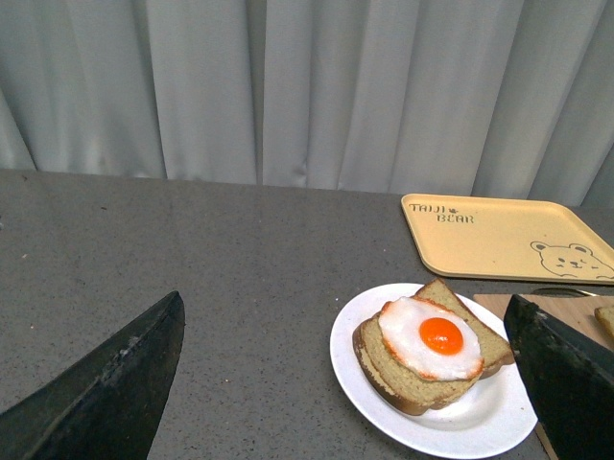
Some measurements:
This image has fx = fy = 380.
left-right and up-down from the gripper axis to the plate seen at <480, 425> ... 0.143 m right, then 0.245 m down
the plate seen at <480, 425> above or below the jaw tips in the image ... below
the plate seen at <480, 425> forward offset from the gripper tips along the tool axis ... 0.126 m
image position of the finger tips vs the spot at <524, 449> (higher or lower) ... higher
